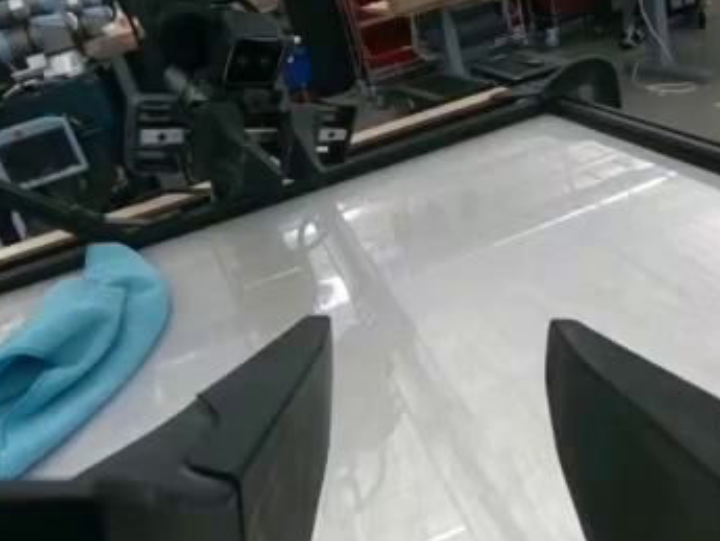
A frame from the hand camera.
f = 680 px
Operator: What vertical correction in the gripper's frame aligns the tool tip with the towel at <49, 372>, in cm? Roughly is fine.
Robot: down by 20 cm
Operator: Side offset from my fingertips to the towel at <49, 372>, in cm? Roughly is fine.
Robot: left by 24 cm
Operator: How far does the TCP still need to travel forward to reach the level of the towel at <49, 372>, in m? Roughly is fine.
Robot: 0.29 m
